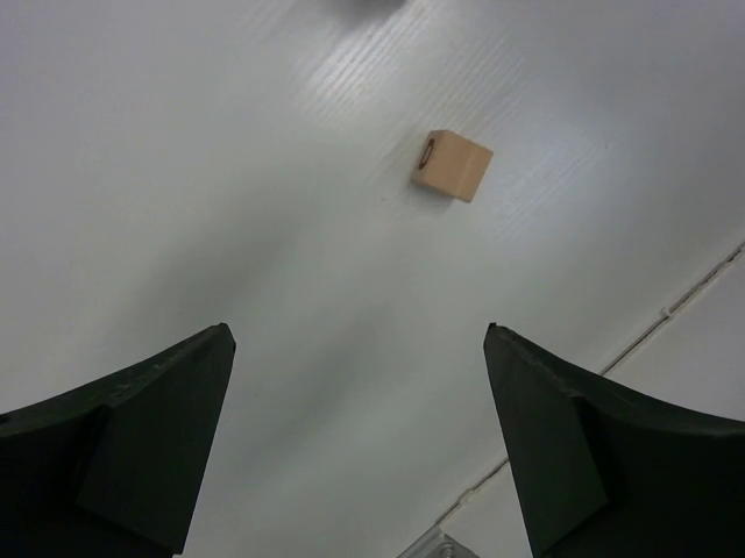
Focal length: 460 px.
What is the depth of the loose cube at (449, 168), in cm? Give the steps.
True span ≈ 3.0 cm
Edges: (439, 193), (463, 137)
Apparent span = √((463 - 439)² + (193 - 137)²) = 61 px
Distance from the camera = focal length · true span / apparent span = 460 · 3.0 / 61 = 22.6 cm
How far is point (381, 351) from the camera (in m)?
0.293
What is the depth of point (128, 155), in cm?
24.0
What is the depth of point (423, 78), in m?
0.249
